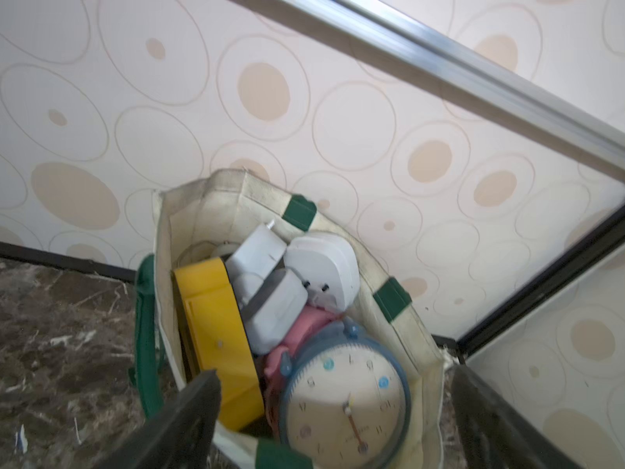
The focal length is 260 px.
Quick one: the point at 430,206 nearer the lens than the point at 519,123? No.
Looking at this photo, what's the depth of the point at 227,313? No need to be exact. 24 centimetres.
what depth is the point at 610,24 at
No need to be exact. 24 centimetres.
Say how far the point at 227,313 is from the point at 610,24. No need to be exact. 46 centimetres.
is the point at 381,405 behind the point at 34,165 depth-wise No.
Let me know the depth of the point at 605,250. No need to be exact. 37 centimetres.
Give an estimate of the distance between the point at 430,206 and the point at 605,250. No need to be exact. 29 centimetres.
